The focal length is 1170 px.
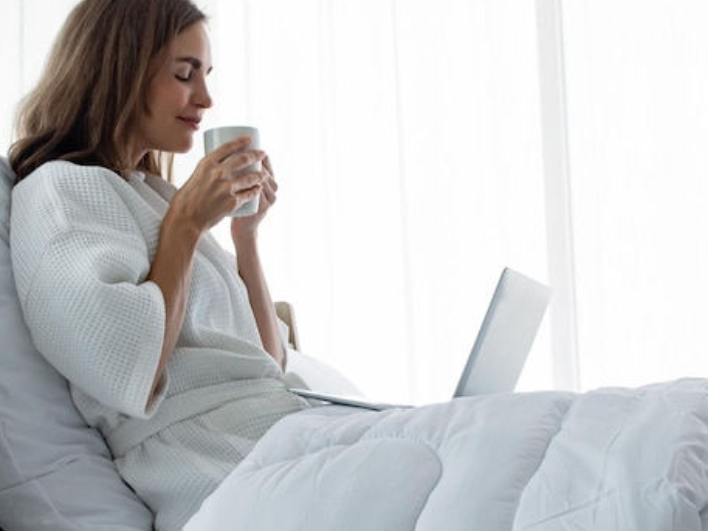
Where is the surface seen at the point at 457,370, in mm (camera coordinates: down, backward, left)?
(305, -3390, -301)

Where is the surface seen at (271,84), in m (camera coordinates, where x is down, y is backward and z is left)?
(-0.57, -3.67, 0.26)

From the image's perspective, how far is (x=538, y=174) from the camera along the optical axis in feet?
11.0

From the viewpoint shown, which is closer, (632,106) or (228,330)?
(228,330)

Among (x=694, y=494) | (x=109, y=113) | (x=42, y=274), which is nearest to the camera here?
(x=694, y=494)

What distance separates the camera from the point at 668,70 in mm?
3234

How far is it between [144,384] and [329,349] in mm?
2087

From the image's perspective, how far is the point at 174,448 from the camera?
4.92 ft

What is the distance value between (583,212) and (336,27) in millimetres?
965

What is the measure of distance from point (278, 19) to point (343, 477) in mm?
2861

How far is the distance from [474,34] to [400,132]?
36 cm

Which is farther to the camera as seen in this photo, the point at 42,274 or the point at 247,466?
the point at 42,274

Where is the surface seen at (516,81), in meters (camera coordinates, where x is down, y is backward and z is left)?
(-0.54, -3.40, -0.47)

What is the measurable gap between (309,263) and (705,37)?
4.31ft

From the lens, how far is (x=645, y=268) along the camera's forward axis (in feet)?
10.5

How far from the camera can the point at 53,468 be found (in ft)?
4.78

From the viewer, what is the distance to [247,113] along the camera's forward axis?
3681mm

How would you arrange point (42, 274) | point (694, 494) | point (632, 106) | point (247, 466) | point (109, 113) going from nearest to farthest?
1. point (694, 494)
2. point (247, 466)
3. point (42, 274)
4. point (109, 113)
5. point (632, 106)

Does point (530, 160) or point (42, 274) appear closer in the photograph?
point (42, 274)

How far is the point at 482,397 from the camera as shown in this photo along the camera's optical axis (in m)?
1.06

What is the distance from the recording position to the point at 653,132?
3233mm

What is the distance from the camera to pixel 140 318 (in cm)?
143

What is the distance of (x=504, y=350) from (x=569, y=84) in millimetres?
1888
